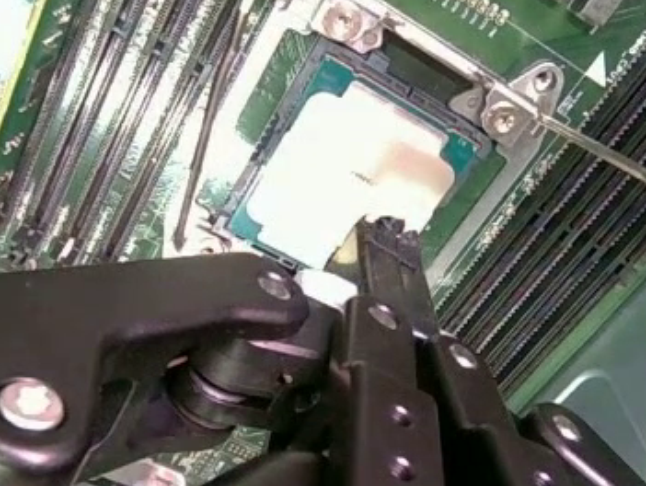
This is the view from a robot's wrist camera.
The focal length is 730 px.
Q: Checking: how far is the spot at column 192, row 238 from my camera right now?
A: ~20 cm
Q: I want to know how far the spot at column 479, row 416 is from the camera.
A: ~11 cm
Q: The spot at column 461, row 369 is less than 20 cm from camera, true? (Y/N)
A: Y
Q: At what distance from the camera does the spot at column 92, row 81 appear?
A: ~18 cm
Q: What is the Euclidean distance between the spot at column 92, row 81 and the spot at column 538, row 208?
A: ~12 cm
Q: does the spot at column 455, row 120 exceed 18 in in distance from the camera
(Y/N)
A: N
